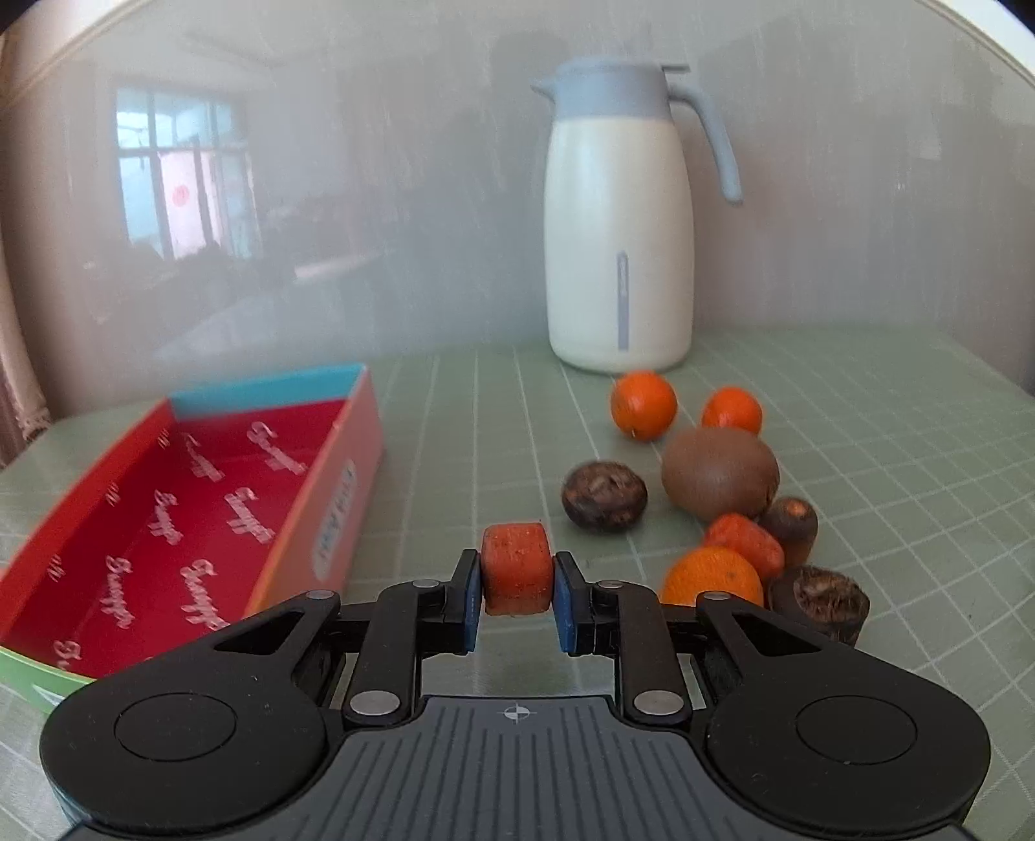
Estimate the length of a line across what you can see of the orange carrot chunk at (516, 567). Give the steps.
Real size ≈ 2.5 cm
Edges: (515, 523), (518, 614)
Apparent size = √((518 − 515)² + (614 − 523)²) = 91 px
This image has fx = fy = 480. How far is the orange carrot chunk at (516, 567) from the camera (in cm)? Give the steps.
Depth = focal length × real size ÷ apparent size = 480 × 2.5 ÷ 91 = 13.2 cm
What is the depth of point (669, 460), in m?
0.229
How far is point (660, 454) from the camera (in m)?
0.286
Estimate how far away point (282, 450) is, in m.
0.313
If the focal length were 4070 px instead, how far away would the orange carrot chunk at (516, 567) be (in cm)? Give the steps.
Depth = focal length × real size ÷ apparent size = 4070 × 2.5 ÷ 91 = 111.8 cm
